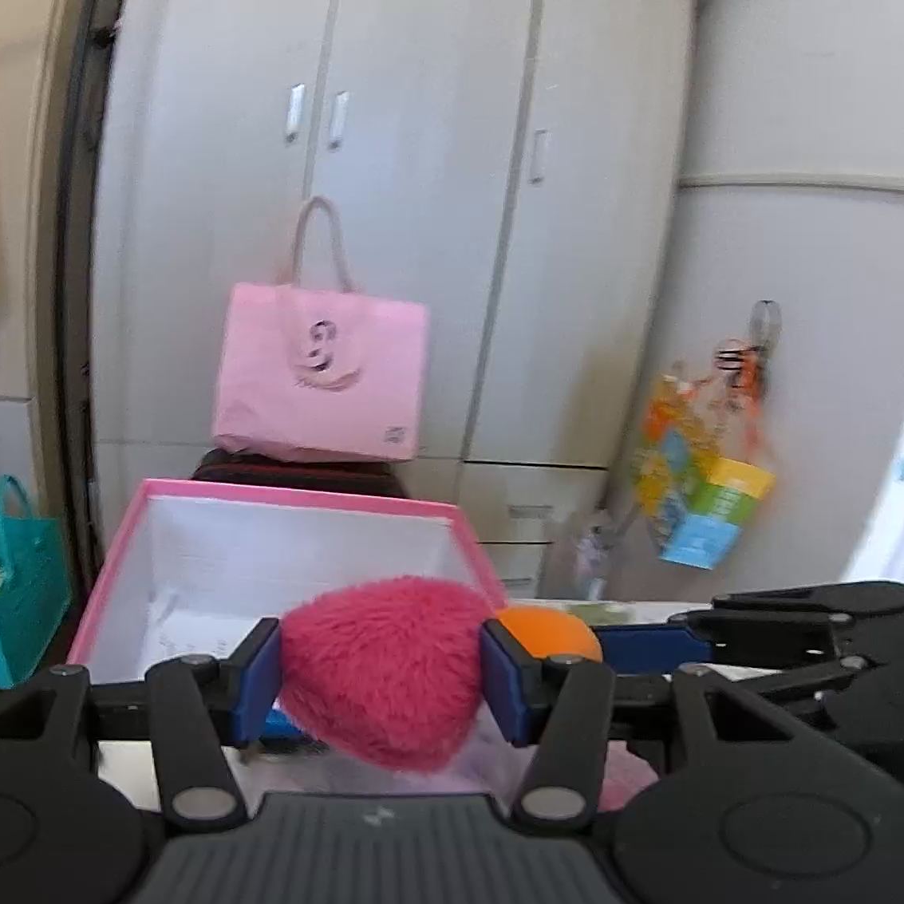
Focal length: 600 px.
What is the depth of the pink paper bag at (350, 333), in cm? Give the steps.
Physical size ≈ 31.2 cm
Edges: (227, 320), (425, 341)
Size in the image = √((425 - 227)² + (341 - 320)²) = 199 px
Depth = focal length · physical size / size in the image = 600 · 31.2 / 199 = 94.1 cm
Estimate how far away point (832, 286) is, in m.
0.612
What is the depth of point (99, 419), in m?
0.985
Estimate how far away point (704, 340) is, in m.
0.929
